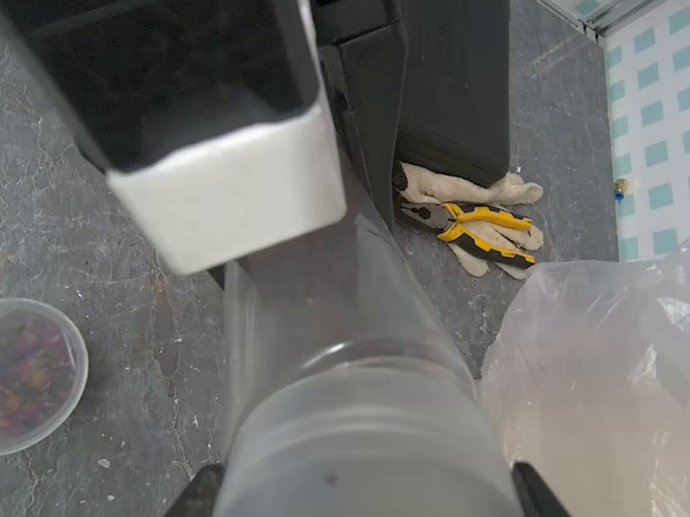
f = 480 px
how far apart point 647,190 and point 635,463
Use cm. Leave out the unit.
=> 61.2
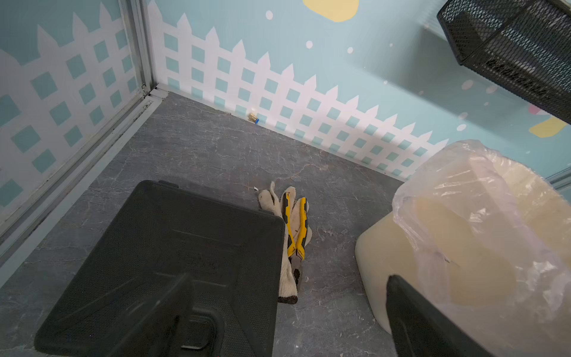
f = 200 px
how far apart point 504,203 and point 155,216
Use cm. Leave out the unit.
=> 40.0
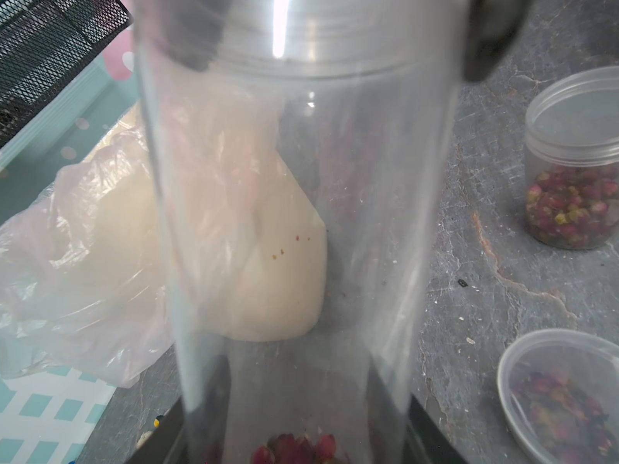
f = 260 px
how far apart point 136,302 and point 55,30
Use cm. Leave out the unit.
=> 54.8
